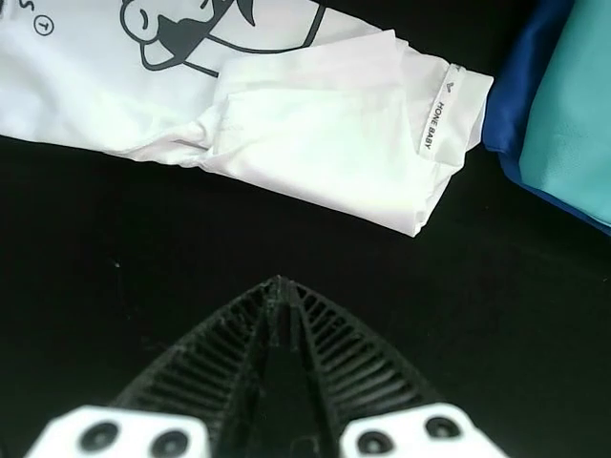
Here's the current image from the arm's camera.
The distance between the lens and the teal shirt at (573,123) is 23.6 cm.
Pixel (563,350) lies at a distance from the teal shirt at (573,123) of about 15.7 cm.
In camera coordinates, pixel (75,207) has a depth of 27.4 cm.
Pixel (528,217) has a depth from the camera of 28.7 cm.
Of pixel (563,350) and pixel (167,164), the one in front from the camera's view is pixel (167,164).
